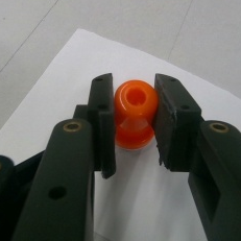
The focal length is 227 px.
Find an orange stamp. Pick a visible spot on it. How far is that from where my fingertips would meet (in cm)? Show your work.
Where the fingertips would meet: at (127, 106), depth: about 10.8 cm
Orange stamp: at (135, 114), depth: about 9.5 cm
Ahead = object depth - fingertip depth = 9.5 - 10.8 = -1.3 cm
Right of the fingertips: about 0.2 cm
Down from the fingertips: about 0.4 cm
Distance = sqrt(ahead^2 + right^2 + down^2) = sqrt((-1.3)^2 + 0.2^2 + 0.4^2) = 1.4 cm
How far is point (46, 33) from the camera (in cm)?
15.1
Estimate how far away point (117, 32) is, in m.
0.151
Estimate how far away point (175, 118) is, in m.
0.079
